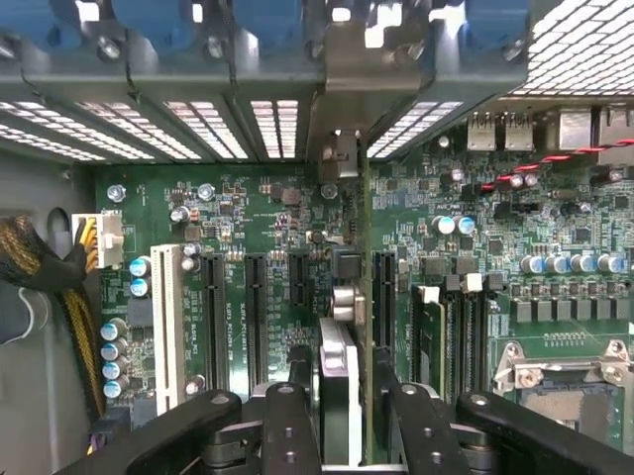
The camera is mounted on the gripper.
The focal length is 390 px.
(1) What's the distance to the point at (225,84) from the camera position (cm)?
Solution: It's 8.0 centimetres away.
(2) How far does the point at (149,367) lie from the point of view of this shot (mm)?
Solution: Around 186 millimetres.
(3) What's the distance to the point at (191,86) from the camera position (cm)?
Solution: The depth is 8.1 centimetres.
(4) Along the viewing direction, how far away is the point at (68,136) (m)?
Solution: 0.121 metres, roughly.
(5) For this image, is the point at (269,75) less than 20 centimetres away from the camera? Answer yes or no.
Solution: Yes
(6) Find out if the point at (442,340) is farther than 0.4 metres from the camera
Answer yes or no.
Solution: No
